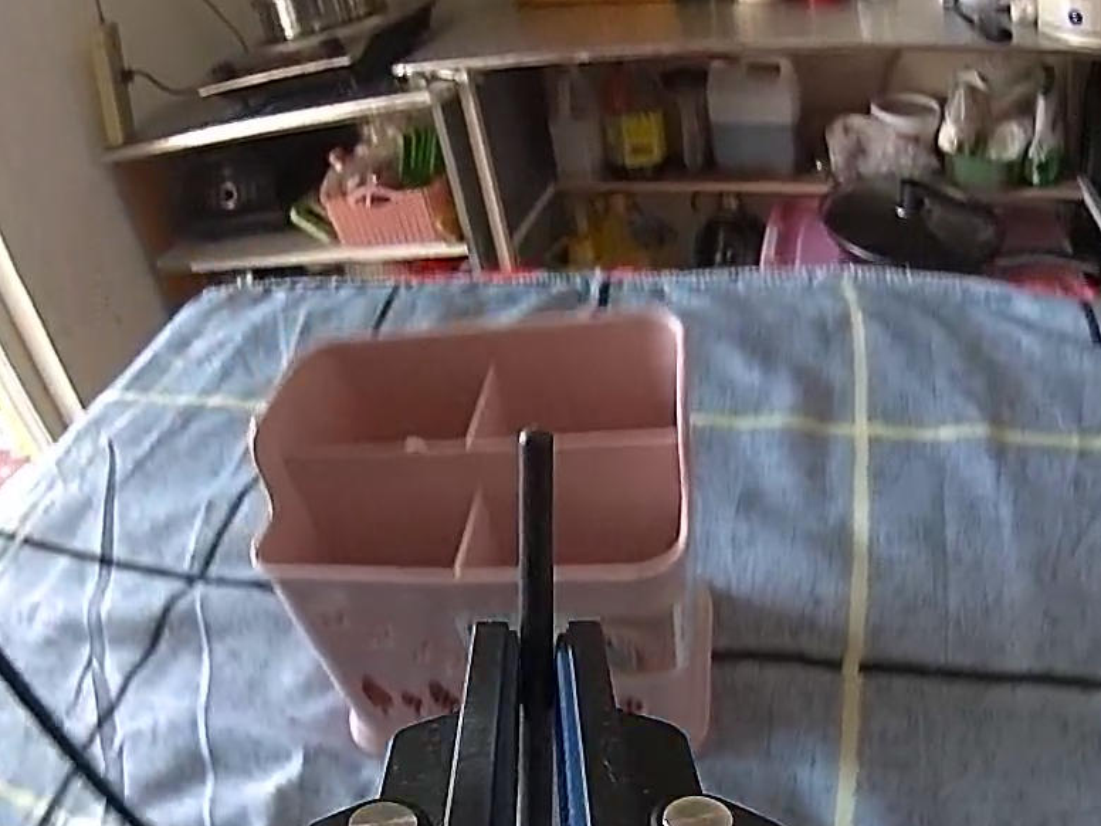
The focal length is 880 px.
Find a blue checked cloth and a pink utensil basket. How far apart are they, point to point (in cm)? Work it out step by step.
Blue checked cloth: at (1000, 569), depth ≈ 34.4 cm
Pink utensil basket: at (393, 582), depth ≈ 27.2 cm
Gap across the image ≈ 25.3 cm
Depth gap = 34.4 − 27.2 = 7.2 cm
Total distance = √(gap across the image² + depth gap²) = √(25.3² + 7.2²) = 26.3 cm
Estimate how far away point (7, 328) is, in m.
1.414
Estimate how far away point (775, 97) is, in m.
1.391
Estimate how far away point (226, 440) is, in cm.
54.7
